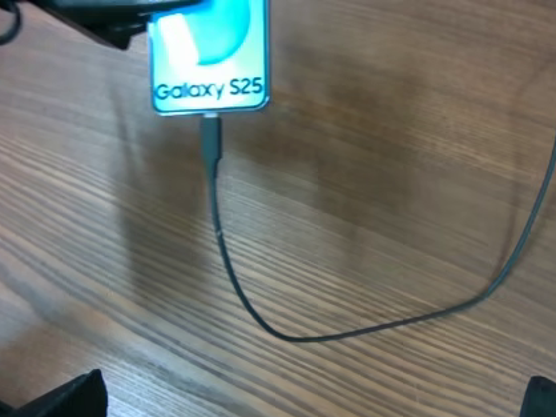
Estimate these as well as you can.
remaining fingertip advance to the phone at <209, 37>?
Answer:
Around 18.7 centimeters forward.
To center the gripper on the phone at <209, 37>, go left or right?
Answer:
For the phone at <209, 37>, it's left.
